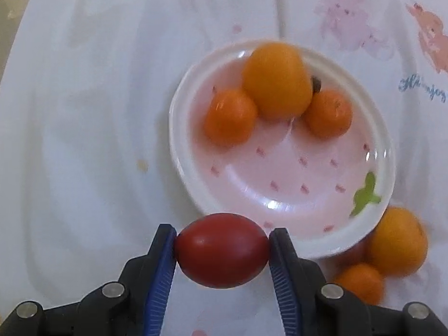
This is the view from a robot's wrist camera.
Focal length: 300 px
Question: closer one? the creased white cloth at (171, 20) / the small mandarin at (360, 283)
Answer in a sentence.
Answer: In the comparison between the creased white cloth at (171, 20) and the small mandarin at (360, 283), the closer to the camera is the small mandarin.

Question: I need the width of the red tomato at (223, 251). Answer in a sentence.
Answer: The red tomato at (223, 251) measures 3.6 centimeters across.

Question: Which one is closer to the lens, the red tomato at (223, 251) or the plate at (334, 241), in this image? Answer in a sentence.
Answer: The red tomato at (223, 251) and the plate at (334, 241) differ in depth, and the closer of them is the red tomato.

